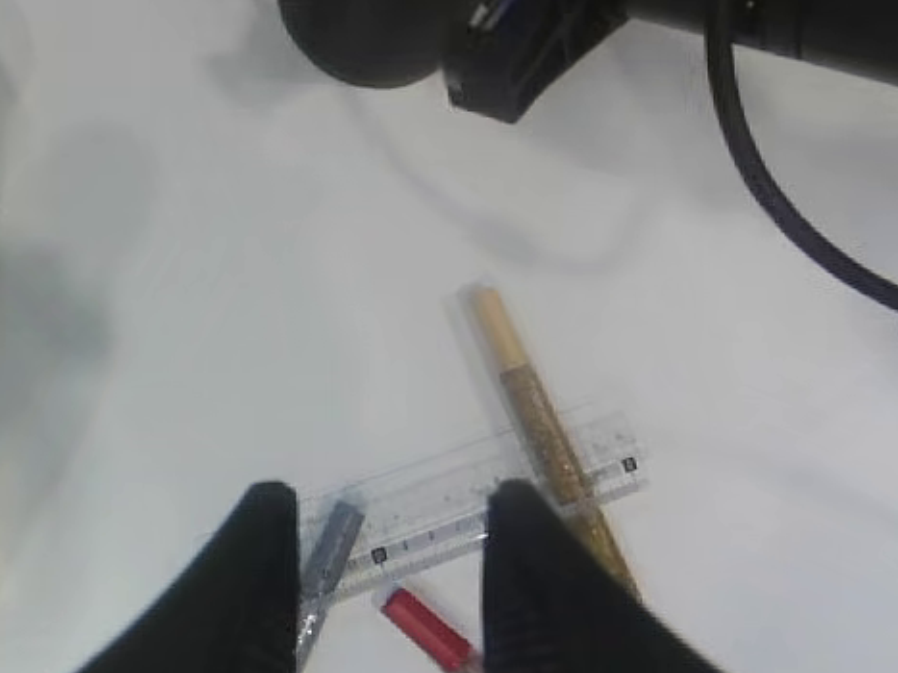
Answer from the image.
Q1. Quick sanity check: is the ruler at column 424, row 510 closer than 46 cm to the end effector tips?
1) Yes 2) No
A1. 1)

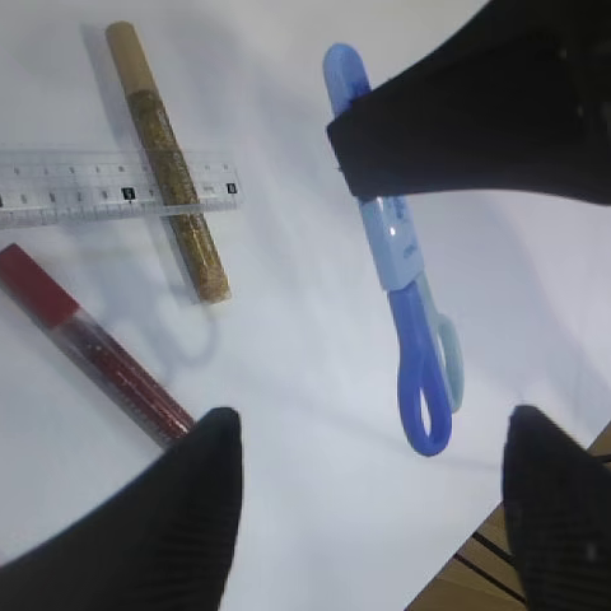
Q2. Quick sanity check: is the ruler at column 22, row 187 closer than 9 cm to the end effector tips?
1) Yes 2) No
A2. 2)

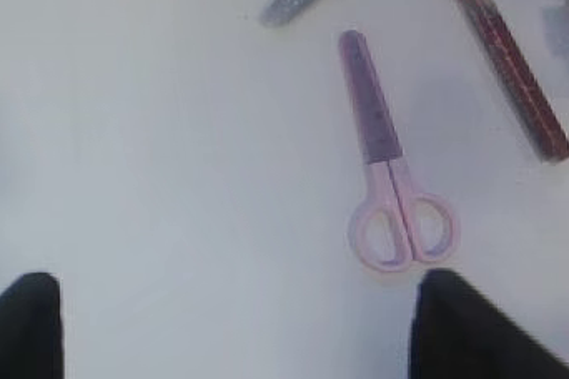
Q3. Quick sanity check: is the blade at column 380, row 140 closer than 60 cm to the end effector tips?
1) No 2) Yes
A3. 2)

